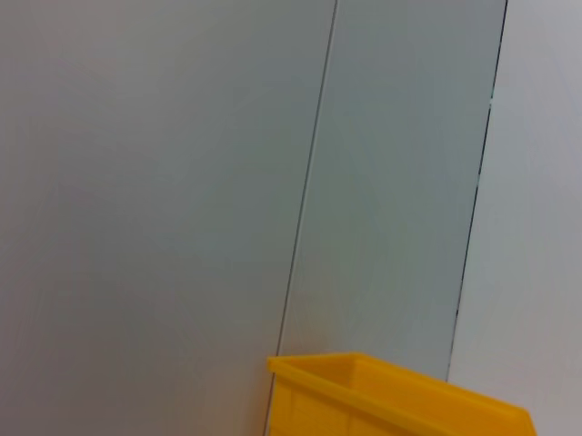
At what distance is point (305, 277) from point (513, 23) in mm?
567

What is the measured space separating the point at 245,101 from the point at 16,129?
0.193 meters

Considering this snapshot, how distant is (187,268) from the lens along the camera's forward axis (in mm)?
448

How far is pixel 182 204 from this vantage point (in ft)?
1.437

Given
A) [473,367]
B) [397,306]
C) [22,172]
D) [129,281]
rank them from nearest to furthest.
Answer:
[22,172], [129,281], [397,306], [473,367]

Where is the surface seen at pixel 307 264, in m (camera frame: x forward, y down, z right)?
(0.560, 0.045, 0.023)

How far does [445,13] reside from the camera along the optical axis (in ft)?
2.374

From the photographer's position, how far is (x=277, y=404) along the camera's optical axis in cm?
49.9

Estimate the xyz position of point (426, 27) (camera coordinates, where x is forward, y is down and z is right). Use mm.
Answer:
(691, -239, 174)

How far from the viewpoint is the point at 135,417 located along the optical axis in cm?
42.5

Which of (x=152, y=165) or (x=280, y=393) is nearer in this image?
(x=152, y=165)

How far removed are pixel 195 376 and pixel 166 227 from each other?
0.131m

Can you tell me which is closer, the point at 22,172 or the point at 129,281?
the point at 22,172

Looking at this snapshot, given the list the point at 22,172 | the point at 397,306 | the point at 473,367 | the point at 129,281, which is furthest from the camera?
the point at 473,367

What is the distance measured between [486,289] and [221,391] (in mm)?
485

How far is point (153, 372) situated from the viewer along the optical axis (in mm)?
433

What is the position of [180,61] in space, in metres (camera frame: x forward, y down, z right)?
(0.424, -0.122, -0.080)

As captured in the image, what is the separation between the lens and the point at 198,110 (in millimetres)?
441

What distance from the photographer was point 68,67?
1.186 ft

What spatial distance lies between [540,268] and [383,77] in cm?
36.6

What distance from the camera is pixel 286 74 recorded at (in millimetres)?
513

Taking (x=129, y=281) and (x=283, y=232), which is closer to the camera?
(x=129, y=281)

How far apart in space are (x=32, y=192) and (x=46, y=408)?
145 mm
